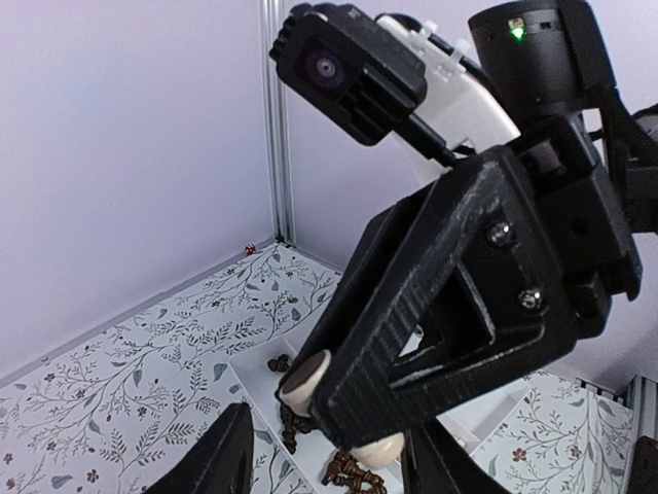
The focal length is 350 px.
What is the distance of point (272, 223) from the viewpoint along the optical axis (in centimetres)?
75.4

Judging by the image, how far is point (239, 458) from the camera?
0.263 ft

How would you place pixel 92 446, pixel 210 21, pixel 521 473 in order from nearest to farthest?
pixel 521 473 < pixel 92 446 < pixel 210 21

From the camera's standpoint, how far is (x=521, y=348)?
0.082 meters

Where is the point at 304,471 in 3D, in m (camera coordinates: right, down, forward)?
(-0.022, 0.234, 0.305)

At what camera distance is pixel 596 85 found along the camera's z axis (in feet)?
0.378

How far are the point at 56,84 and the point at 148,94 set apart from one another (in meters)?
0.148

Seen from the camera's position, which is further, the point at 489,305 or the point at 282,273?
the point at 282,273

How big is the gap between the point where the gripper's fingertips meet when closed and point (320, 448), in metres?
0.288

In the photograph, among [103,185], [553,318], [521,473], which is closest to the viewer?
[553,318]

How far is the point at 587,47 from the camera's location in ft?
0.363

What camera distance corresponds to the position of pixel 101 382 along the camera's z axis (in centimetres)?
38.9

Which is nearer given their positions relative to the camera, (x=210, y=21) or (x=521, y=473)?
(x=521, y=473)

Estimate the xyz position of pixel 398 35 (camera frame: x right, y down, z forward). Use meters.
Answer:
(0.025, -0.072, 0.106)

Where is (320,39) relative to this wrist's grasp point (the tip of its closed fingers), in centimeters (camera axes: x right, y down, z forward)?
(-0.2, -11.7, 0.7)

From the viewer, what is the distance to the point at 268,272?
622mm

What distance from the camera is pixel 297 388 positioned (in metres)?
0.077

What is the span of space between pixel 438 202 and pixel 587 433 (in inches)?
17.09

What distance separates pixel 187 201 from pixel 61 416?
0.404 m

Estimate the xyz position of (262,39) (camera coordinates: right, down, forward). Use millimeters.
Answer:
(-119, -378, 574)

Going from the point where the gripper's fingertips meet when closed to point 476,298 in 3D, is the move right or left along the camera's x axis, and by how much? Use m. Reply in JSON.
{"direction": "right", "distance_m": 0.042}

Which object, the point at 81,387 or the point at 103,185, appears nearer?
the point at 81,387

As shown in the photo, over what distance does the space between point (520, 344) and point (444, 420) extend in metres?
0.317

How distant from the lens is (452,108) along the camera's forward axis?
116 millimetres

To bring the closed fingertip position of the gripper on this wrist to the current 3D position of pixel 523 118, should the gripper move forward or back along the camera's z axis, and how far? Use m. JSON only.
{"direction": "forward", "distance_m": 0.045}

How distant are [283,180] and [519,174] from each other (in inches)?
25.42

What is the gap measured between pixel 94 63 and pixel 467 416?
0.672 meters
